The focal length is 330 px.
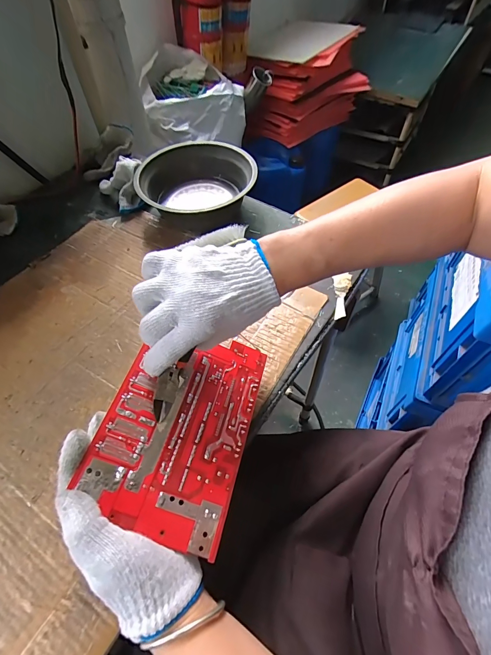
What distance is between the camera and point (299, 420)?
1124 millimetres

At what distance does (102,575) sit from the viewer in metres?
0.225

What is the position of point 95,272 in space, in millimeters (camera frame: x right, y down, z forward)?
(-222, -81, 490)

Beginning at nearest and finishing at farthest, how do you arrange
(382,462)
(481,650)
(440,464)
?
(481,650), (440,464), (382,462)

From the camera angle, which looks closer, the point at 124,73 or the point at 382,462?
the point at 382,462

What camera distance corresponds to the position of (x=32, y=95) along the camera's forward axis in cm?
52.9

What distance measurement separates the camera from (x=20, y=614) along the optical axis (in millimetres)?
271

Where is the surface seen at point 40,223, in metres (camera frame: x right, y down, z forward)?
(-0.348, -0.177, 0.560)

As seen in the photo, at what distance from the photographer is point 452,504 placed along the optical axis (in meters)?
0.192

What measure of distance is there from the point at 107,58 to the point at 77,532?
86.5 cm

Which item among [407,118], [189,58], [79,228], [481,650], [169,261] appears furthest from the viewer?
[407,118]

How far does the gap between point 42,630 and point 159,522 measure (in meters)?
0.128

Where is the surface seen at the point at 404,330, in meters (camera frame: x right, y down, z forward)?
(0.444, 0.007, 0.926)

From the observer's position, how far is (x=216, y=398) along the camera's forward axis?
0.332m

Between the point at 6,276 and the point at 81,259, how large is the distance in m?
0.107

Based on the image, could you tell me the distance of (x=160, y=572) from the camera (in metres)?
0.239

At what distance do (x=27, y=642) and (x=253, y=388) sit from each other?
0.274m

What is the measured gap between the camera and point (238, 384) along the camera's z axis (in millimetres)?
348

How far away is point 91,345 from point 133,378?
0.141m

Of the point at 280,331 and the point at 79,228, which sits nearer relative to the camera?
the point at 280,331

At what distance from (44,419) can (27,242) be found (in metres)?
0.315

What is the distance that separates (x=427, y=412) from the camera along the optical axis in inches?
22.73

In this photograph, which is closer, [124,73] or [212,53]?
[124,73]
